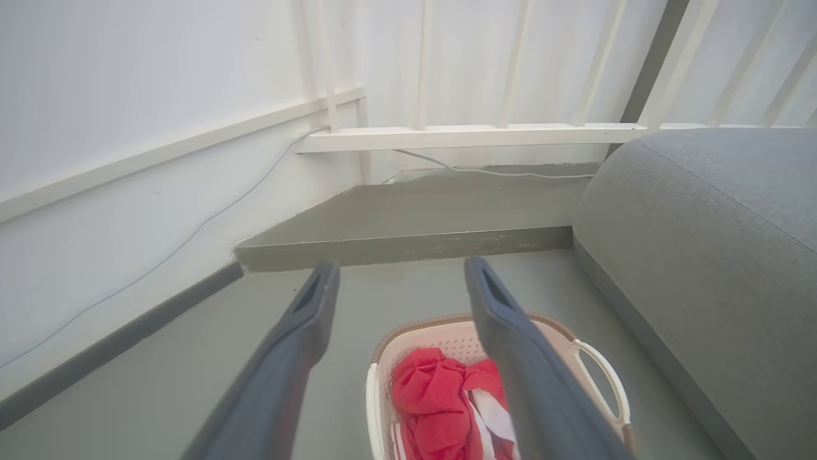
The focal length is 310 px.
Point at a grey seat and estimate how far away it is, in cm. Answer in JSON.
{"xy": [696, 222], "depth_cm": 43.5}
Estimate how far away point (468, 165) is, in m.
1.111
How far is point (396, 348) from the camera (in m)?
0.462
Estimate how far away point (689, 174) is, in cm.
46.3
